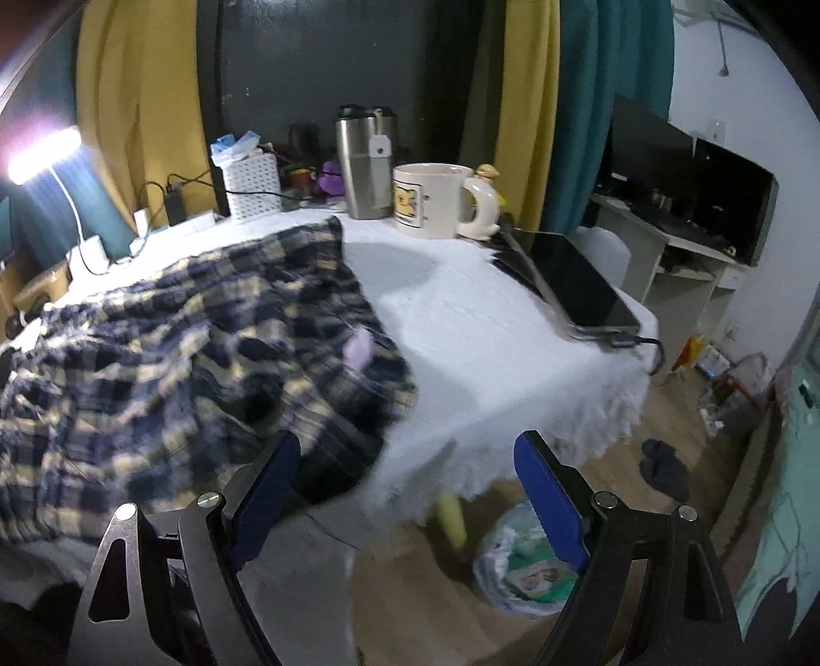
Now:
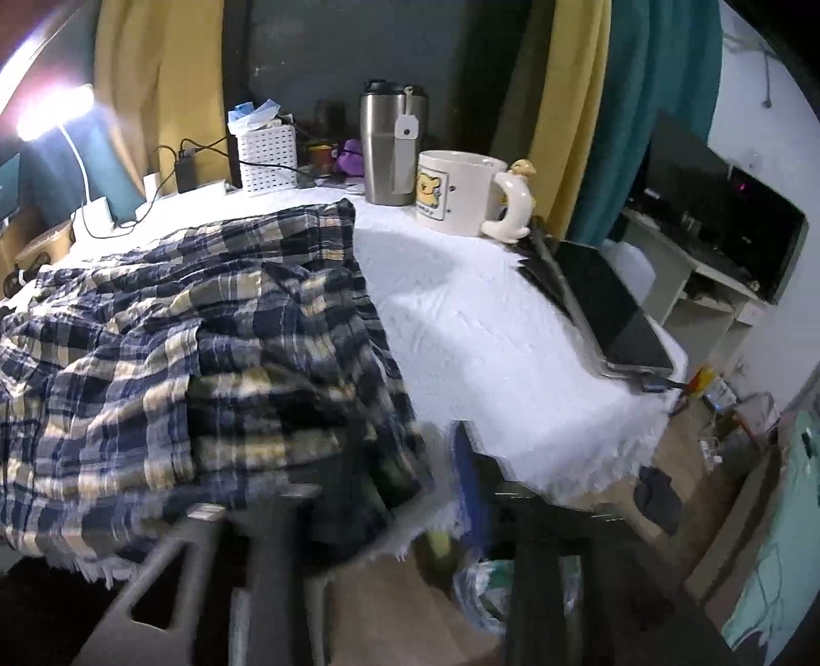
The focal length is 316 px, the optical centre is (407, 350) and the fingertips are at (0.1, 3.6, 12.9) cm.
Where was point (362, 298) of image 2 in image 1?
[358, 299]
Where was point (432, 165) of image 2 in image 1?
[406, 179]
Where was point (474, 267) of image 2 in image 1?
[453, 264]
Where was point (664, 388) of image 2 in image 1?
[633, 344]
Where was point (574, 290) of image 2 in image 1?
[542, 271]
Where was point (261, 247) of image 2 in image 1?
[267, 264]
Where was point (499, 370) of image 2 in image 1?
[482, 344]
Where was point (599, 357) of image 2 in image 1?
[568, 324]
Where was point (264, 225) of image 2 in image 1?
[267, 245]
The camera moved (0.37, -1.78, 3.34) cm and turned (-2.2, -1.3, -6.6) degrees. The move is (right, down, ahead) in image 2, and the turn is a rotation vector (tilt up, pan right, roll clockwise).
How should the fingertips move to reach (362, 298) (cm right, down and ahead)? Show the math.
In image 1: (358, 299)
Lens distortion: small
Without the rotation = (358, 299) rotated by (2.2, 1.3, 6.6) degrees = (372, 282)
Parallax in y = 282 - 298 = -16 px
Pixels from centre = 282 - 350 = -68 px
Depth = (focal length · move down - pixels from centre · move ahead) / parallax = (316 · (-1.78) - (-68) · 3.34) / (-16) = (-562.48 - (-227.12)) / (-16) = -335.36 / (-16) = 21.0 cm
Right of the camera = (x - centre x) · depth / focal length = (362 - 407) · 21.0 / 316 = -3.0 cm
Down from the camera = (y - centre y) · depth / focal length = (298 - 350) · 21.0 / 316 = -3.5 cm
Offset = (right, down, depth) - fingertips = (-3.0, -3.5, 21.0) - (0.1, 3.6, 12.9) = (-3.1, -7.1, 8.1) cm
Between the fingers? no
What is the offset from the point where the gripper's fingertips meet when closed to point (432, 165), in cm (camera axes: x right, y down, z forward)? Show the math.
In image 1: (406, 179)
Lens distortion: too large to triangulate
Depth by eye ≈ 27.8 cm
Right of the camera ≈ 2.5 cm
Down from the camera ≈ -18.6 cm
Offset = (right, down, depth) - fingertips = (2.5, -18.6, 27.8) - (0.1, 3.6, 12.9) = (2.4, -22.2, 14.9) cm
Between the fingers? no
